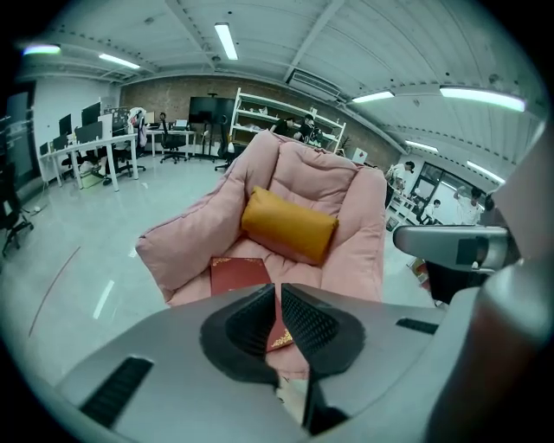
Q: Need to know if point x=325, y=162 is further from the camera than point x=163, y=279. Answer yes or no.
A: Yes
Q: What's the length of the vector from point x=163, y=279 to point x=336, y=137? Use meters. Round it. Reply in plain English.
A: The straight-line distance between point x=163, y=279 and point x=336, y=137 is 4.6 meters.
Q: how far is it point x=218, y=111 to point x=330, y=272
Use meters. Round it. Reply in plain English.
A: The estimated distance from point x=330, y=272 to point x=218, y=111 is 4.0 meters.
